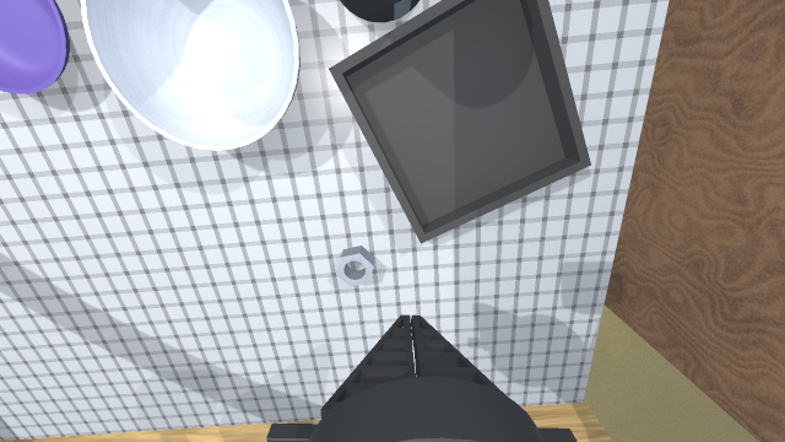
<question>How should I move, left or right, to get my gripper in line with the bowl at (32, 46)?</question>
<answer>Left.</answer>
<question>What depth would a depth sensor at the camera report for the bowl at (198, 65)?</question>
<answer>~21.2 cm.</answer>
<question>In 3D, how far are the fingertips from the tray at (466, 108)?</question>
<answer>~16.7 cm.</answer>
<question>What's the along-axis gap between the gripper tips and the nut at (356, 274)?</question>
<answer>~10.0 cm.</answer>
